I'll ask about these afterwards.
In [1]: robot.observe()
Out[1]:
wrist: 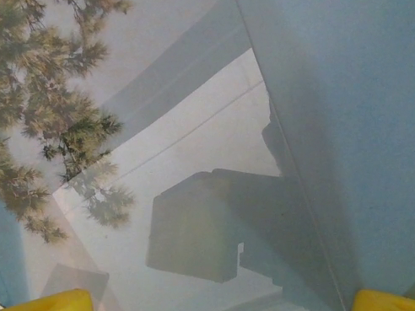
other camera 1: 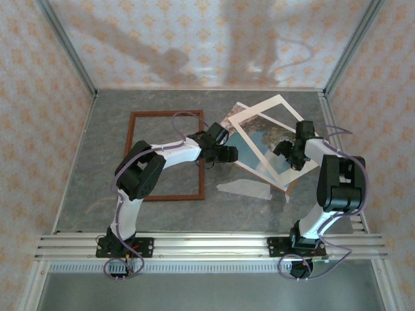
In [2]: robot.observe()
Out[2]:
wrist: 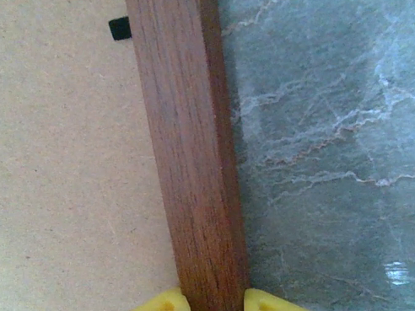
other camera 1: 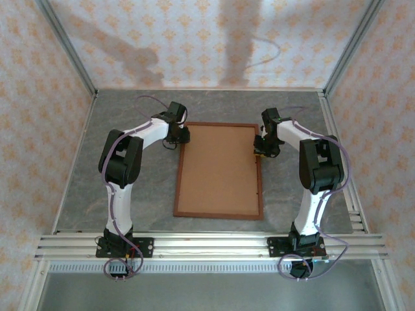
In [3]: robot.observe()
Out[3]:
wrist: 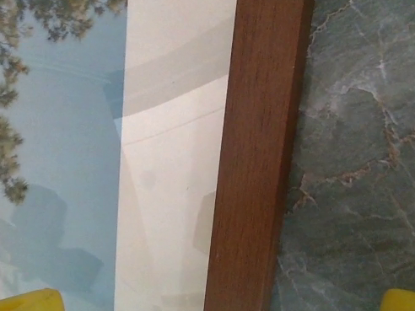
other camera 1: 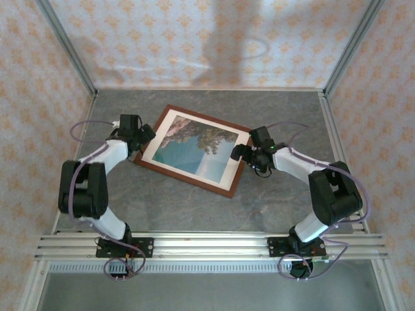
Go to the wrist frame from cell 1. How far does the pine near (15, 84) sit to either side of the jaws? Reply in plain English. Roughly 7 centimeters to the left.
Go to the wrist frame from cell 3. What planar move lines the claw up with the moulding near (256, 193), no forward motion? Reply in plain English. 1 centimeter to the right and 2 centimeters up to line up with the moulding near (256, 193).
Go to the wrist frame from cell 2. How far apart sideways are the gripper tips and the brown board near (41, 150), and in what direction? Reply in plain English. Should be 5 centimeters to the left.
